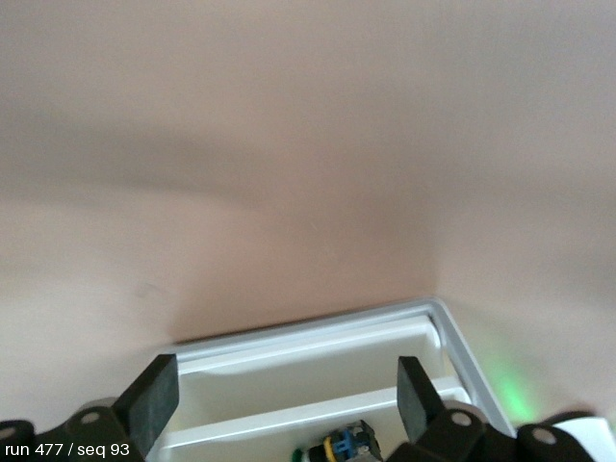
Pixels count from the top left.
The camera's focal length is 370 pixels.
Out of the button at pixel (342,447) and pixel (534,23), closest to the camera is pixel (534,23).
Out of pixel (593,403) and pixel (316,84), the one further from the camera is pixel (593,403).
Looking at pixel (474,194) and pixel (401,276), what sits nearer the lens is pixel (474,194).
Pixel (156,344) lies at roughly 37 centimeters from the camera.
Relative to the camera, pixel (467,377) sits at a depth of 31 centimeters.
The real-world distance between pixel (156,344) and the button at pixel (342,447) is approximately 20 centimeters.
